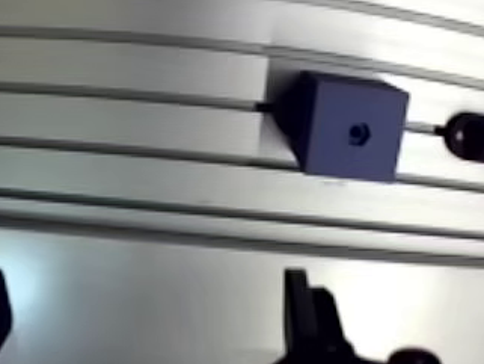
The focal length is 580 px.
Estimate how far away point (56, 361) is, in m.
0.561
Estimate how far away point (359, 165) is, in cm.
44.7
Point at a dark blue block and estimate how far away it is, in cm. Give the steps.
Position in the image: (338, 112)
Endpoints: (331, 176), (344, 77)
Size in the image = √((344 - 331)² + (176 - 77)²) = 100 px
True size ≈ 7.7 cm
Distance from the camera = focal length · true size / size in the image = 580 · 7.7 / 100 = 44.7 cm
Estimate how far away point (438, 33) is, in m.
0.482
